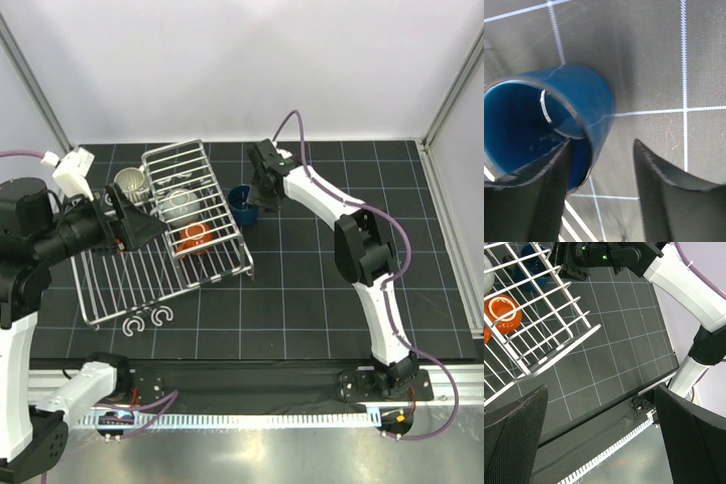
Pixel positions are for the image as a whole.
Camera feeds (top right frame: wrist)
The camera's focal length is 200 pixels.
depth of the blue cup at column 591, row 96
a) 9 centimeters
b) 6 centimeters
c) 14 centimeters
d) 4 centimeters
c
depth of pixel column 641, row 128
a) 20 centimeters
b) 30 centimeters
c) 13 centimeters
a
depth of pixel column 671, row 172
a) 4 centimeters
b) 9 centimeters
c) 2 centimeters
b
depth of pixel column 680, row 130
a) 19 centimeters
b) 9 centimeters
a
